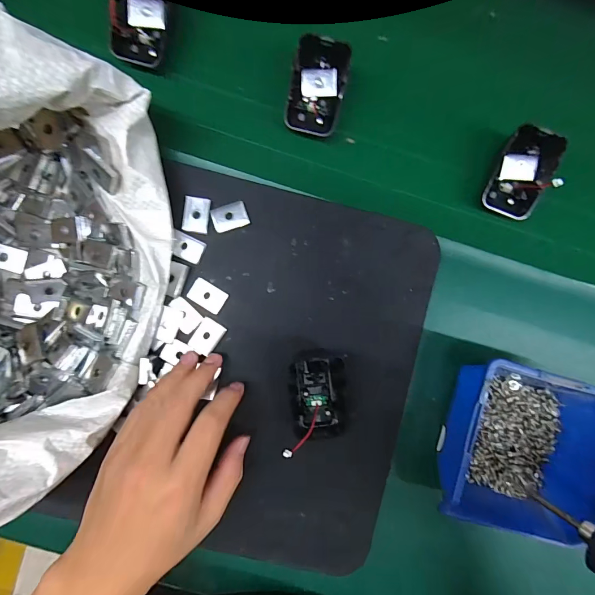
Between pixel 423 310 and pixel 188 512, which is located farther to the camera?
pixel 423 310

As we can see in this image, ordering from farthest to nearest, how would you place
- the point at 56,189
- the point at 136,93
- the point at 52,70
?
the point at 56,189 > the point at 136,93 > the point at 52,70

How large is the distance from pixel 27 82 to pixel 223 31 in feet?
0.76

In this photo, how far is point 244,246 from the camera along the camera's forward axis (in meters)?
0.29

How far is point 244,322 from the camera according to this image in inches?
11.50

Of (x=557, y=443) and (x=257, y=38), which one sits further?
(x=257, y=38)

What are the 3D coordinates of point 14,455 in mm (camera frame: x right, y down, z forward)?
(-174, 97, 215)

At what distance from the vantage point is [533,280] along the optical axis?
306 millimetres

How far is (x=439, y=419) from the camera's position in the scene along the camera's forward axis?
0.984 feet

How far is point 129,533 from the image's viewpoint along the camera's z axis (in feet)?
0.69

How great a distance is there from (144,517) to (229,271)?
17.8 centimetres

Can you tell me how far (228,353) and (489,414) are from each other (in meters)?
0.22

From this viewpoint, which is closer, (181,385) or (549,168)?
(181,385)

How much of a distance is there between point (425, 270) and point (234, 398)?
0.616ft

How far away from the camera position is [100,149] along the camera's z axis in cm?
23.9

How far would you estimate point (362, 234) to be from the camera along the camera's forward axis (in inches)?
11.61

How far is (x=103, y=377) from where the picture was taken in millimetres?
251

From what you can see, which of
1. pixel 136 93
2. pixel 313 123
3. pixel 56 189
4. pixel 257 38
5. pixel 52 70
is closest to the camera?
pixel 52 70

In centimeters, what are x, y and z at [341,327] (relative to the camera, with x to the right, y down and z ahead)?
(3.8, 2.6, 29.6)

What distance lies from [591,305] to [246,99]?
1.190ft

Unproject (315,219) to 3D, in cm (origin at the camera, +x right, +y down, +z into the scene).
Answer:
(1.5, -6.5, 29.0)

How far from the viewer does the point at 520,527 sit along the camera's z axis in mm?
269

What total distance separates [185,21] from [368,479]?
0.46m
